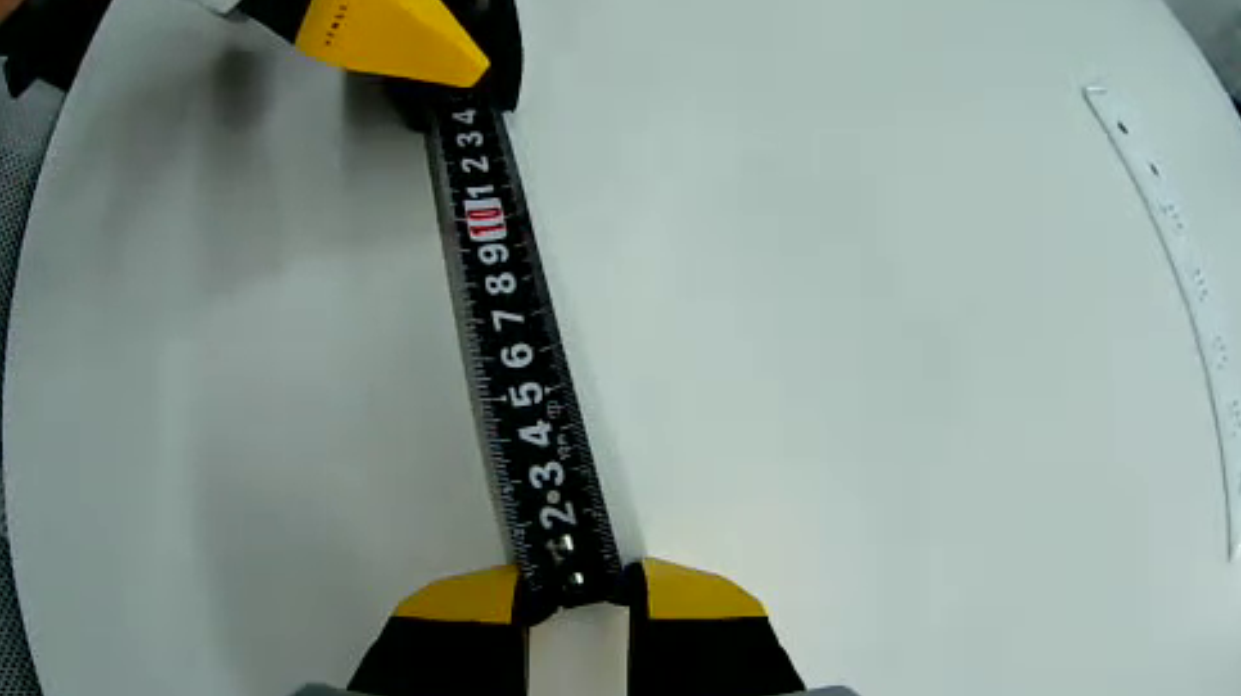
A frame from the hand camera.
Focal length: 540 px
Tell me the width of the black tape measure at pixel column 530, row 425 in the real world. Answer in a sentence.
A gripper closing on the black tape measure at pixel column 530, row 425 needs an opening of about 0.022 m.
